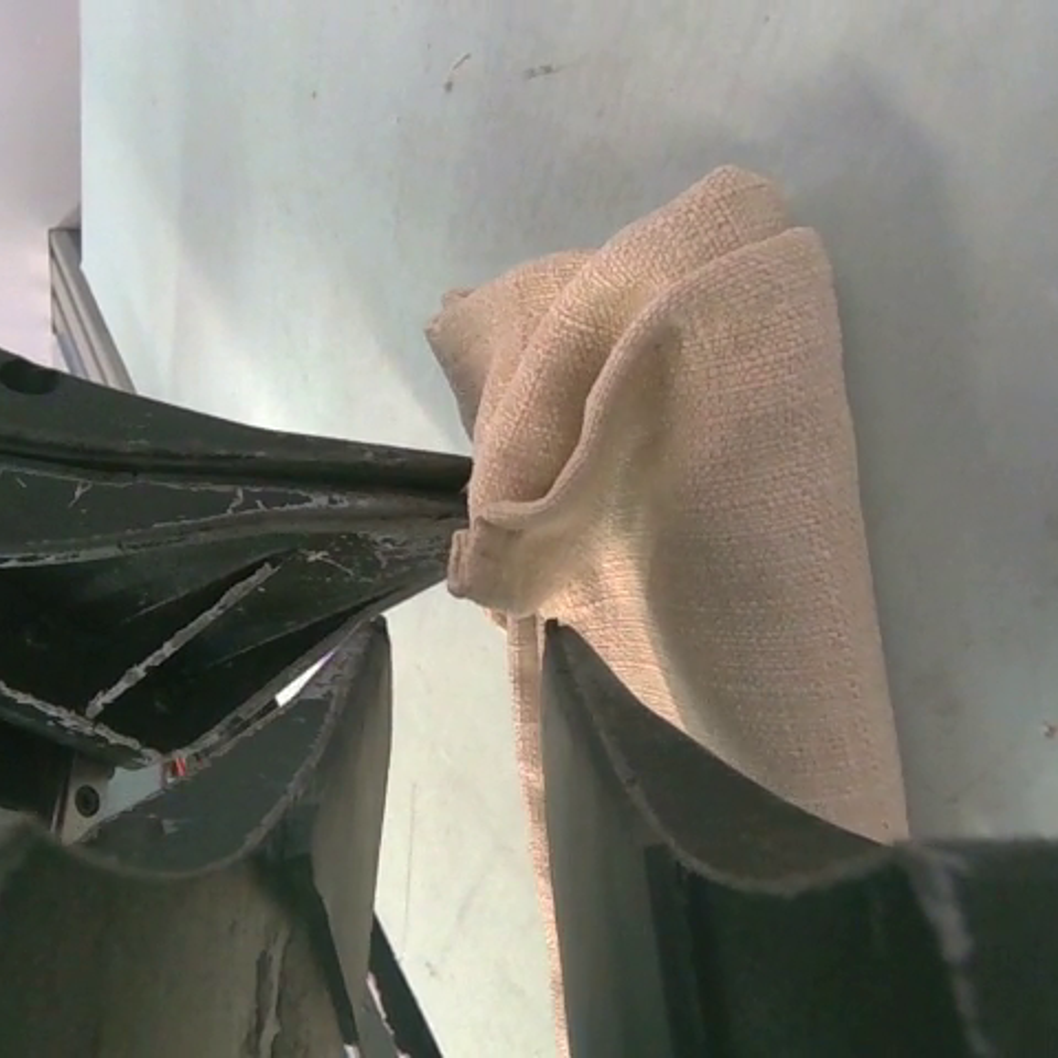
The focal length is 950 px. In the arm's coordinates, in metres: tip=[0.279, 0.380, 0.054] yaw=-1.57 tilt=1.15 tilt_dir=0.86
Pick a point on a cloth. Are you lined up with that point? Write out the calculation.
Cloth: pixel (640, 358)
Where the gripper would land if it went straight down: (666, 593)
Offset right in the picture ≈ 0.022 m, after correcting for the viewing angle (in raw pixels, the point is left of the landing spot)
Offset up in the picture ≈ 0.044 m
Picture right, in the arm's axes = (cos(yaw), sin(yaw)) = (cos(-1.57), sin(-1.57)) = (0.001, -1.000)
Picture up, in the arm's axes = (-sin(yaw), cos(yaw)) = (1.000, 0.001)
Move = offset right × picture right + offset up × picture up = 0.022 × (0.001, -1.000) + 0.044 × (1.000, 0.001) = (0.044, -0.022) m
Goal = tip + move = (0.279, 0.380) + (0.044, -0.022) = (0.323, 0.358) m
Length of the move = √(0.044² + (-0.022)²) = 0.049 m
Lined up (within 0.02 m)? 0.049 ≥ 0.02, so no
